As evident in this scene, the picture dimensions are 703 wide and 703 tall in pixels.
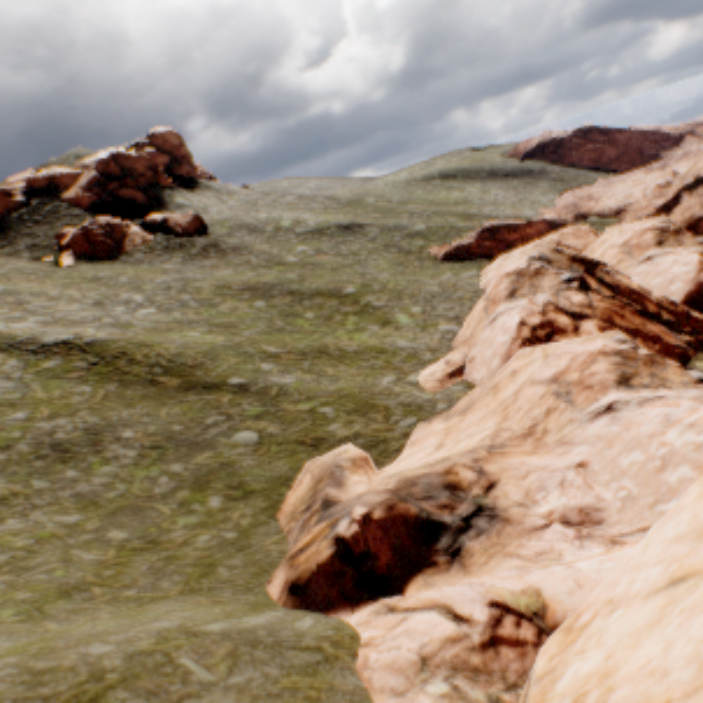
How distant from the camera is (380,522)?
24.0 metres

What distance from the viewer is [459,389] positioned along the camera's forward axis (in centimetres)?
4209

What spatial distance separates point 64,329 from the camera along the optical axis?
4857 cm

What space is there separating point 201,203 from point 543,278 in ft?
161

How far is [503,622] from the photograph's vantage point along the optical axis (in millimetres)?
19023

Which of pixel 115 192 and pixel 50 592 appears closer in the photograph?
pixel 50 592

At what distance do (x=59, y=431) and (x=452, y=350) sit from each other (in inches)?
917

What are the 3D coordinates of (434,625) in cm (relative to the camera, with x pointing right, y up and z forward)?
(223, -734, 1919)

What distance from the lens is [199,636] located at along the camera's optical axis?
1932 cm

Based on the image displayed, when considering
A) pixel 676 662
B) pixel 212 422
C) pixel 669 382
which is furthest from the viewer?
pixel 212 422

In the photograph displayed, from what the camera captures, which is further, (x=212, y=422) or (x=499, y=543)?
(x=212, y=422)

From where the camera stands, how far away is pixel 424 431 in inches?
1405

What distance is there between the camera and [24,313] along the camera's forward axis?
5313 cm

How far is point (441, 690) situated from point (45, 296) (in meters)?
49.6

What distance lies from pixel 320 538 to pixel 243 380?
19.5 m

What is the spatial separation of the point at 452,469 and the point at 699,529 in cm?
2217

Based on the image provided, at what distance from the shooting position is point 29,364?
43681 millimetres

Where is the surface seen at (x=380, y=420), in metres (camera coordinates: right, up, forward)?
(1.61, -3.61, 38.01)

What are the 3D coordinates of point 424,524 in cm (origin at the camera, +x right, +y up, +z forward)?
(255, -596, 2486)

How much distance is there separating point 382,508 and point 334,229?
58.8 metres

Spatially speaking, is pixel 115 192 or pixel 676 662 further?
pixel 115 192

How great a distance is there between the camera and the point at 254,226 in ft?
264

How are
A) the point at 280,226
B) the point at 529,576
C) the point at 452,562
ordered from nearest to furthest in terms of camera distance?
the point at 529,576, the point at 452,562, the point at 280,226
